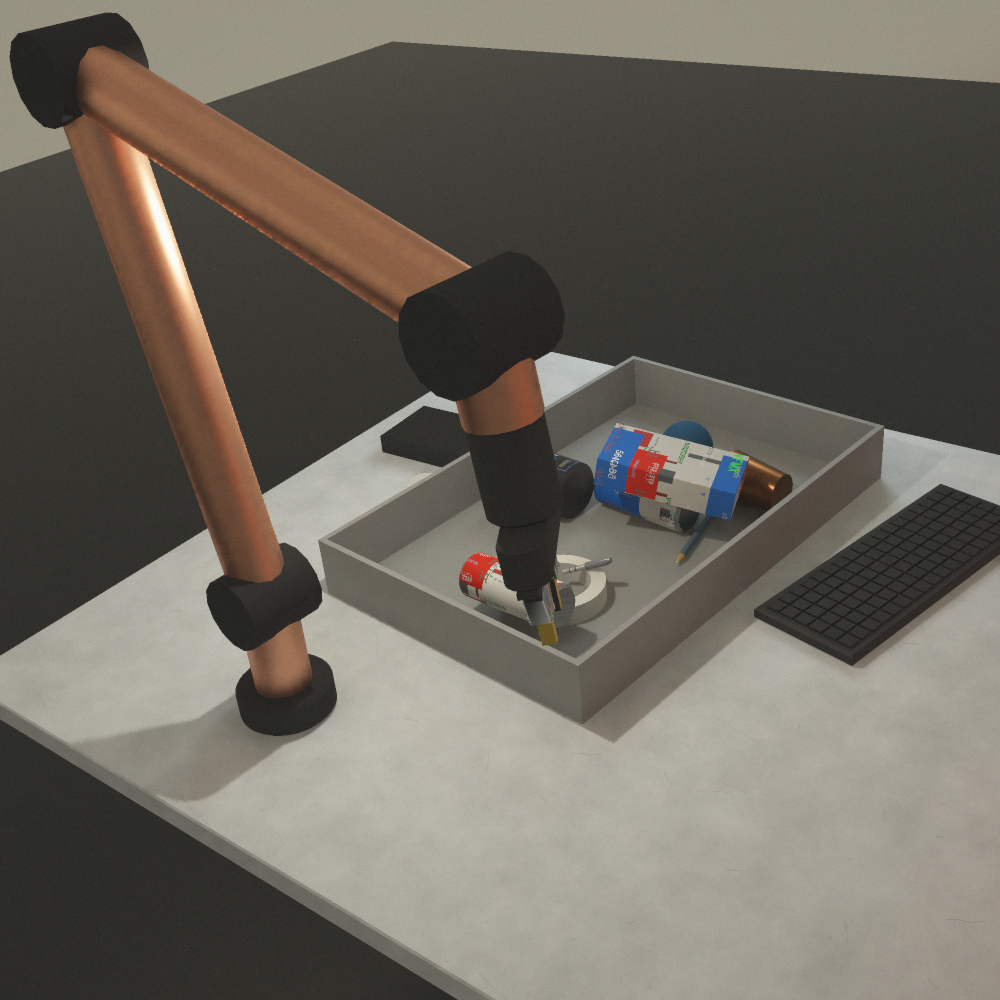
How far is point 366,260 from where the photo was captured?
91.1cm

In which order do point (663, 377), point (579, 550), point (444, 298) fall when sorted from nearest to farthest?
point (444, 298)
point (579, 550)
point (663, 377)

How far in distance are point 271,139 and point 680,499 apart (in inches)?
188.17

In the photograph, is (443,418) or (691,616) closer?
(691,616)

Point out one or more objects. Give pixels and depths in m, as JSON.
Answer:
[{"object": "pencil", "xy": [694, 538], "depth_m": 1.561}, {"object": "plug", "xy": [589, 565], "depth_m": 1.491}]

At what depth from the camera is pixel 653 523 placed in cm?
161.7

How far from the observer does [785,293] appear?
377.4 cm

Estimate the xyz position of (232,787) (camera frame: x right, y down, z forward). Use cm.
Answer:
(-26.4, 28.4, 127.7)

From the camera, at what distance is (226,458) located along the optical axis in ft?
4.01

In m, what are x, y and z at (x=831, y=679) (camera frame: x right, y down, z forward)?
(0.342, 0.185, 1.333)

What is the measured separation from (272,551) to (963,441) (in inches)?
83.19

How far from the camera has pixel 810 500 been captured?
153.8cm

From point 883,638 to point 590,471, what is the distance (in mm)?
435

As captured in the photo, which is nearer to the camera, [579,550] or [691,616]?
[691,616]

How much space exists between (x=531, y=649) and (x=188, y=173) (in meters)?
0.58

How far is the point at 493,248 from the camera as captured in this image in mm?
4334

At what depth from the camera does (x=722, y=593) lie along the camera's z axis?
1.45 m

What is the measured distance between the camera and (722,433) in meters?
1.80
